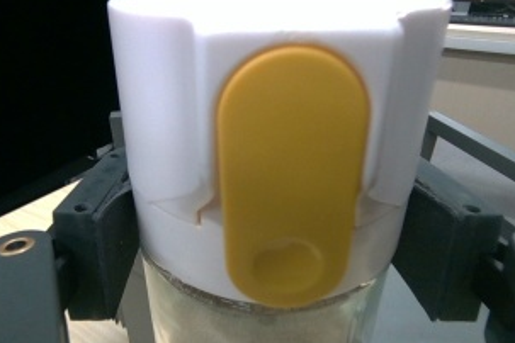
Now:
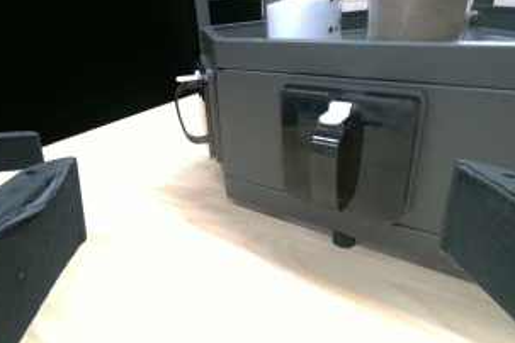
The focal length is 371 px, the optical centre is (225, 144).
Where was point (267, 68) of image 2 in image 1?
hidden
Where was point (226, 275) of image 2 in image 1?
out of view
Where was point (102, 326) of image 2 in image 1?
out of view
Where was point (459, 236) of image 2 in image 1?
on the gripper
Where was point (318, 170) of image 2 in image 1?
out of view
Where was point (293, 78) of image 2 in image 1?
hidden
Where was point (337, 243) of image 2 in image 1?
out of view
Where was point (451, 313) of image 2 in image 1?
out of view
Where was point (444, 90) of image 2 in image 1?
out of view
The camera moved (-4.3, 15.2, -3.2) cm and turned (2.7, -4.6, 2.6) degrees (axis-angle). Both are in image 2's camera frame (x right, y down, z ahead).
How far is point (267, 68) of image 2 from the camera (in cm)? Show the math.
In image 1: hidden, so can't triangulate
Estimated depth ≈ 24.2 cm
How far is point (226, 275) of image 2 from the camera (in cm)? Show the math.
In image 1: out of view, so can't triangulate
Estimated depth ≈ 23.6 cm
